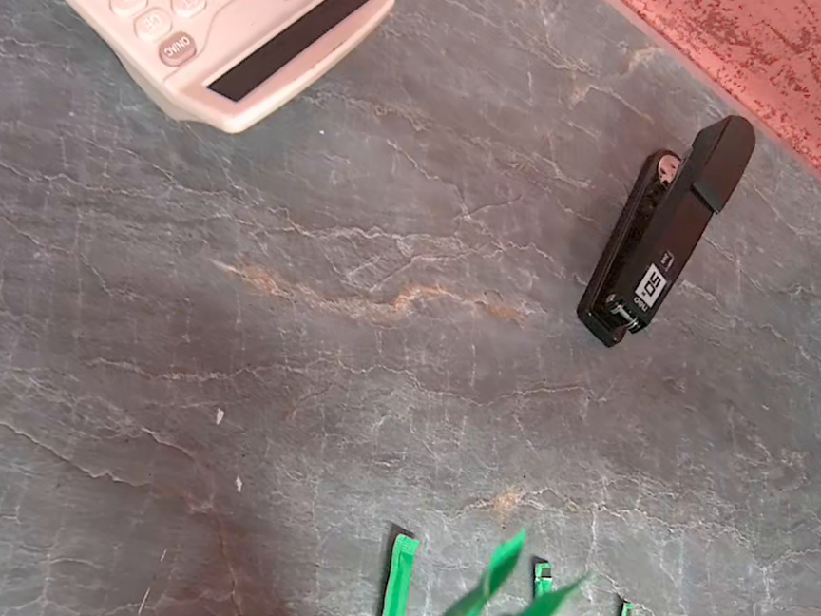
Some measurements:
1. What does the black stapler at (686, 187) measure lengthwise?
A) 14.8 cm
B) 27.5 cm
A
